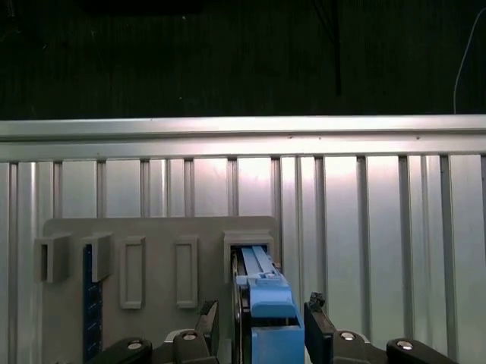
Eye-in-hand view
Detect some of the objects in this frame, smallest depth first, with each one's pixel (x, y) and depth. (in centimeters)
- dark blue strip: [93, 297]; 24.3 cm
- gray plastic holder: [155, 275]; 25.8 cm

